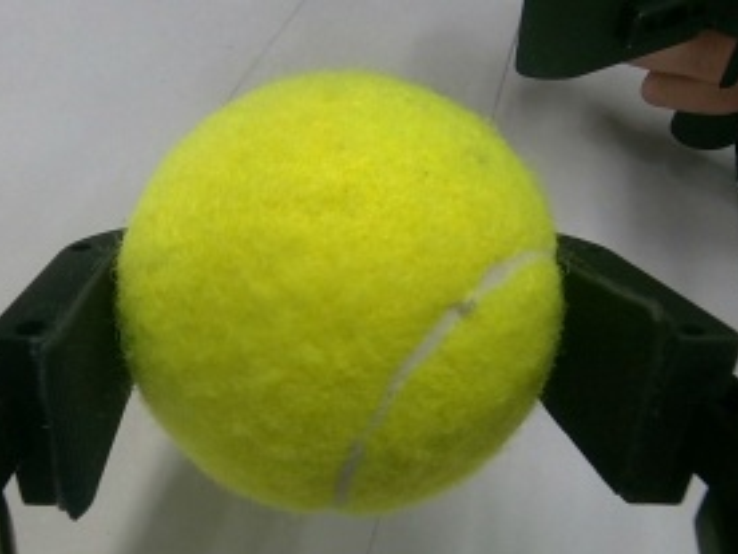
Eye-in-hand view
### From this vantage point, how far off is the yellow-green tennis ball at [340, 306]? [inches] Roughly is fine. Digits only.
2

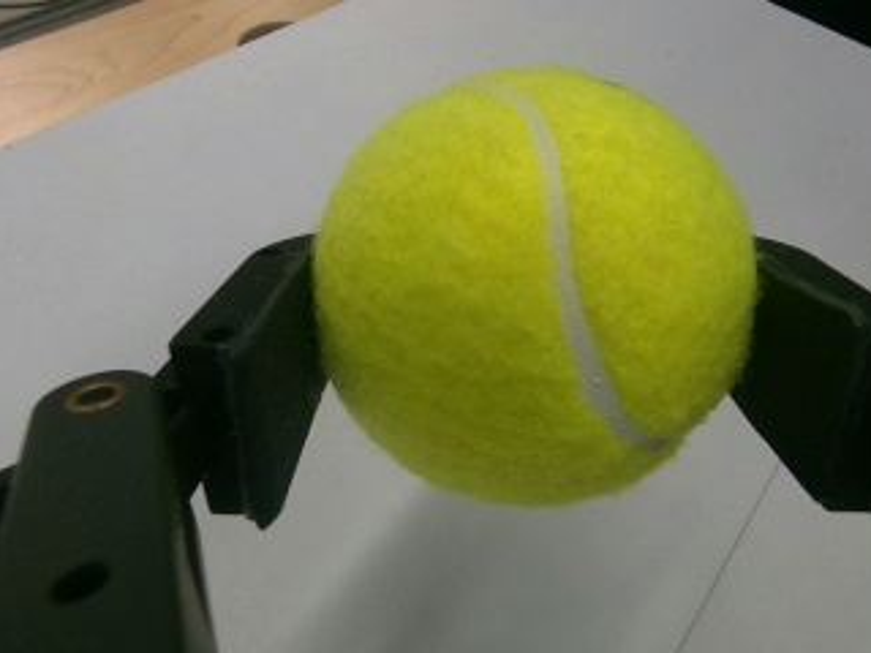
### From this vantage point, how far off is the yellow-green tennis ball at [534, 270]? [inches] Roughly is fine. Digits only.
2

